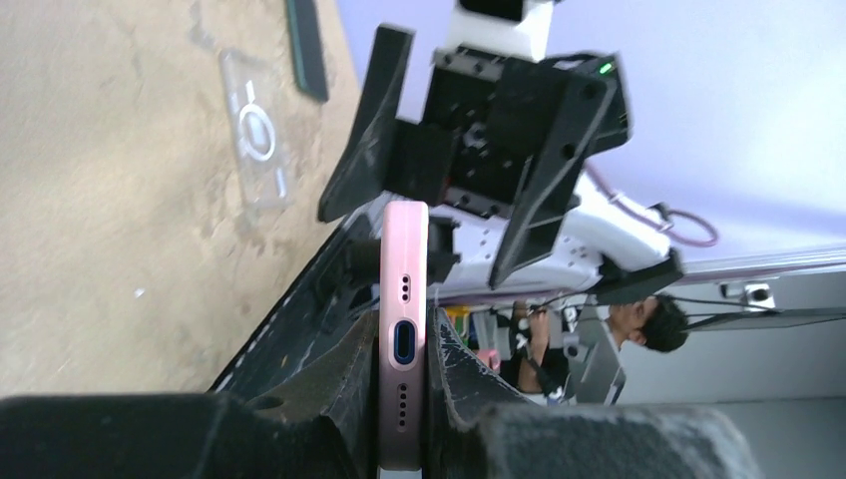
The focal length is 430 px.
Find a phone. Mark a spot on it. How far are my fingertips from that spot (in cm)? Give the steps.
Where the fingertips would meet: pixel (406, 316), depth: about 14.8 cm
Phone: pixel (403, 220), depth: about 11.2 cm
Forward = object depth - fingertip depth = 11.2 - 14.8 = -3.6 cm
Right of the fingertips: about 0.1 cm
Down from the fingertips: about -3.1 cm
Distance = sqrt(forward^2 + right^2 + down^2) = sqrt((-3.6)^2 + 0.1^2 + (-3.1)^2) = 4.8 cm
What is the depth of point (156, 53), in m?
0.322
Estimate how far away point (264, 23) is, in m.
0.467
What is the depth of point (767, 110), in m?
0.652
